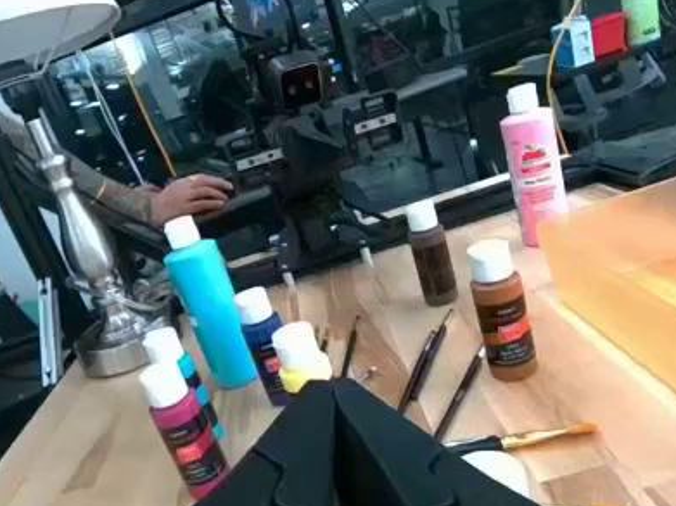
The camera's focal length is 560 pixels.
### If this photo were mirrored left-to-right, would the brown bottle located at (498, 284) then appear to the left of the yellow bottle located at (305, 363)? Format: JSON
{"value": "yes"}

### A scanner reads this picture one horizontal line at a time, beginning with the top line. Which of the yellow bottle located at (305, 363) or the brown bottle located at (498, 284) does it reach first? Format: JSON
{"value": "the brown bottle"}

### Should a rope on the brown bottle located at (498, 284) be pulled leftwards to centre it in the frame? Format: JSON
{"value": "yes"}

